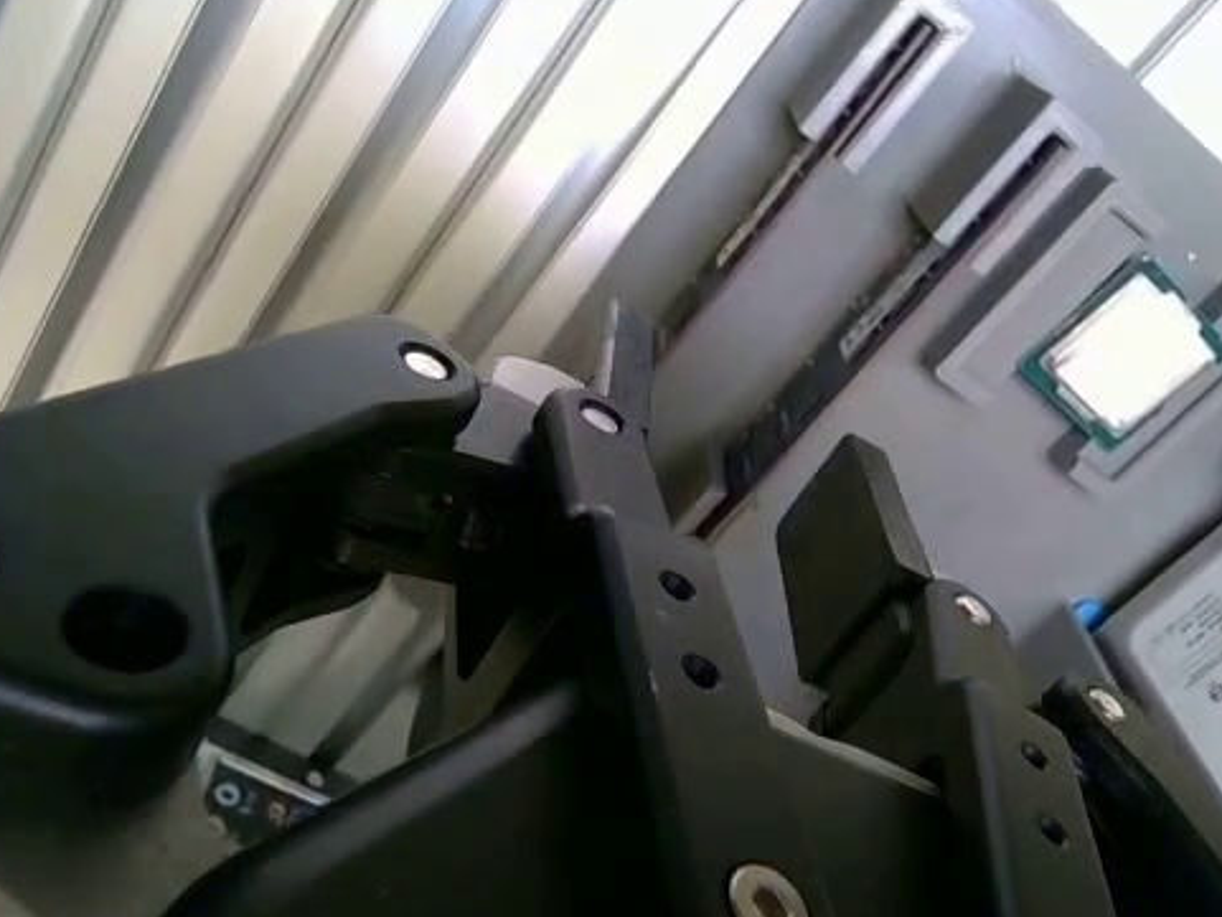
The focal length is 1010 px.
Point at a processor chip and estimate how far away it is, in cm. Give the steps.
Pixel: (1134, 344)
Endpoints: (1062, 412), (1186, 302)
Apparent size = √((1186 − 1062)² + (412 − 302)²) = 166 px
Real size ≈ 3.6 cm
Depth = focal length × real size / apparent size = 1010 × 3.6 / 166 = 21.9 cm
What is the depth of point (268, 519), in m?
0.087
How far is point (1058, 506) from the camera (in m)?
0.268
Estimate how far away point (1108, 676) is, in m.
0.260
